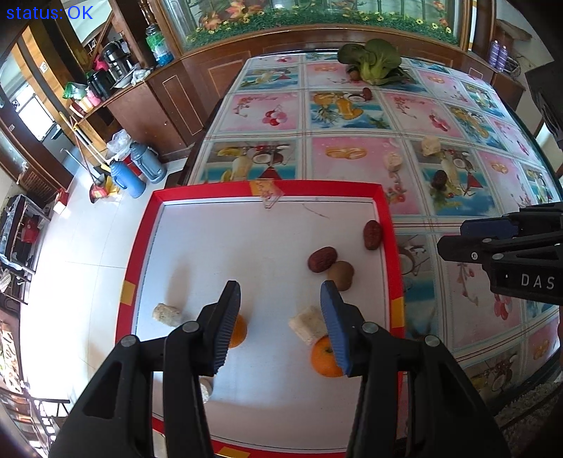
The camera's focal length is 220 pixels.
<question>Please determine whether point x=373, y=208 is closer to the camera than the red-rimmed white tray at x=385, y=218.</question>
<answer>nope</answer>
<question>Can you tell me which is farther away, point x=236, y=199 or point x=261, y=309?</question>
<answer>point x=236, y=199</answer>
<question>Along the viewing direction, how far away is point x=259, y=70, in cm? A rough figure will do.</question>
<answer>42</answer>
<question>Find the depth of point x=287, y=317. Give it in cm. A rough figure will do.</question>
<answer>18</answer>
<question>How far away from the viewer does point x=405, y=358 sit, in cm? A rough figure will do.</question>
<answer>6</answer>
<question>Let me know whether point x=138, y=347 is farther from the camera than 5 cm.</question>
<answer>yep</answer>
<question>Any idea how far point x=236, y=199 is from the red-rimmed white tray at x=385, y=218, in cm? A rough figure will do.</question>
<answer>16</answer>
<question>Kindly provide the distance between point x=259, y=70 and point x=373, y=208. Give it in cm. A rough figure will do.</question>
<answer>44</answer>
